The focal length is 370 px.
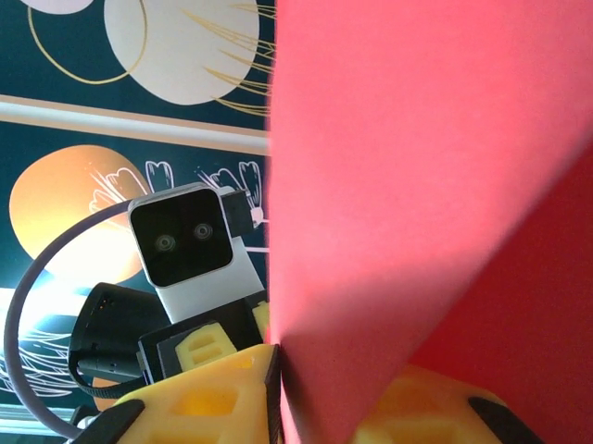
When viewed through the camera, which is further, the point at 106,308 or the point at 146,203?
the point at 106,308

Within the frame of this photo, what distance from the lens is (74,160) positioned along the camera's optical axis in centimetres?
62.9

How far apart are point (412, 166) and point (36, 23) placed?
0.756m

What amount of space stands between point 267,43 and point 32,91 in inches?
15.72

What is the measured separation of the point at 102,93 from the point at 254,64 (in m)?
0.262

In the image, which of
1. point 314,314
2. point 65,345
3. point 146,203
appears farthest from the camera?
point 65,345

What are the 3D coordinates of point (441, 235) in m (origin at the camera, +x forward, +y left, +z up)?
(0.048, -0.019, -0.001)

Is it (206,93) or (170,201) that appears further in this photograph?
(206,93)

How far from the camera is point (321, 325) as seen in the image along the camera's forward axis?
6.9 centimetres

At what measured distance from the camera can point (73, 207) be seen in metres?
0.639

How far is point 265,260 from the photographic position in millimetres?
694

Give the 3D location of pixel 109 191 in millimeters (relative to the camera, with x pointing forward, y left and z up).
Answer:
(644, 330, 62)

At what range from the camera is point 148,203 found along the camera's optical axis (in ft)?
0.557

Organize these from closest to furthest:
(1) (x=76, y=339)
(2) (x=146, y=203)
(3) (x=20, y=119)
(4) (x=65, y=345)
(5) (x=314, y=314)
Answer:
(5) (x=314, y=314) → (2) (x=146, y=203) → (1) (x=76, y=339) → (3) (x=20, y=119) → (4) (x=65, y=345)

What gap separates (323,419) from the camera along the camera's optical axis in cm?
6.8

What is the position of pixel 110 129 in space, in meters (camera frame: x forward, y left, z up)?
(0.625, 0.319, 0.167)

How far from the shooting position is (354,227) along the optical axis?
2.36 inches

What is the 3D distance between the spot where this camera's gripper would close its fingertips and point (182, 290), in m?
0.108

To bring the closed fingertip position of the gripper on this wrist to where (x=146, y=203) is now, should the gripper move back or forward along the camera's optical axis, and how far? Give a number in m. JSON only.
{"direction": "forward", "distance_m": 0.076}

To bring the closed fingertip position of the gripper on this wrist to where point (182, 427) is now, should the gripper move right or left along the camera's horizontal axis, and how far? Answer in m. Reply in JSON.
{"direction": "left", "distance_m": 0.020}

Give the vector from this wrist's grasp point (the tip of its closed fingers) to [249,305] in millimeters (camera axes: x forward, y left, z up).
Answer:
(80, 24, -3)

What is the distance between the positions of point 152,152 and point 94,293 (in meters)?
0.457

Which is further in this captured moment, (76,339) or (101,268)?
(101,268)

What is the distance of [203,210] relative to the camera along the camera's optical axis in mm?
179

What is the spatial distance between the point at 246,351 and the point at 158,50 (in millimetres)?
655

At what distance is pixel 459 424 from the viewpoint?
0.185ft

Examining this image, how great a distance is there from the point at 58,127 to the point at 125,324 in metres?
0.539
